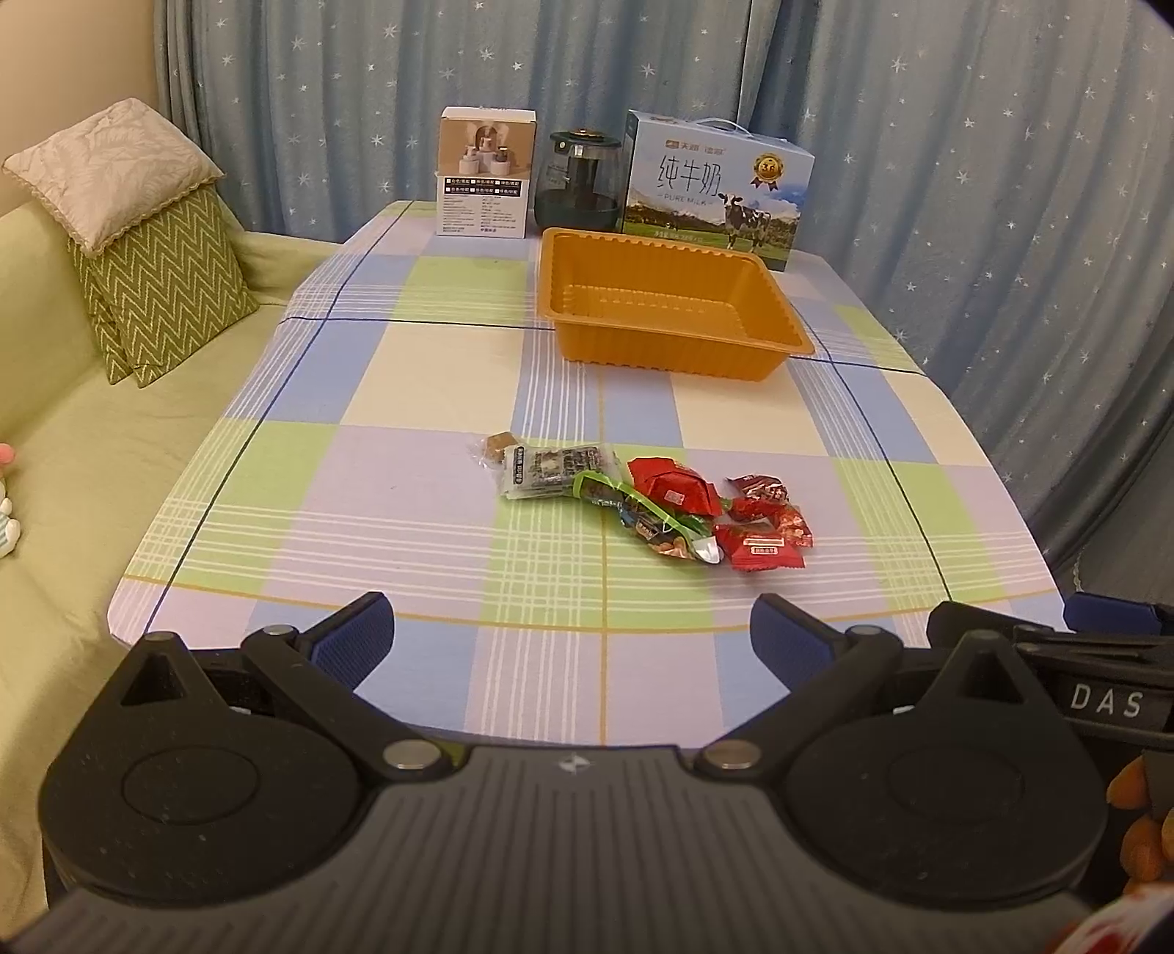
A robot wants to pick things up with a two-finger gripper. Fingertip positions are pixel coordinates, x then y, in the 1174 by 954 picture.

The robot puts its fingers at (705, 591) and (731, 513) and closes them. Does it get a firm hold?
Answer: Yes

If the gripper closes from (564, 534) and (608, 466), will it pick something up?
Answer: No

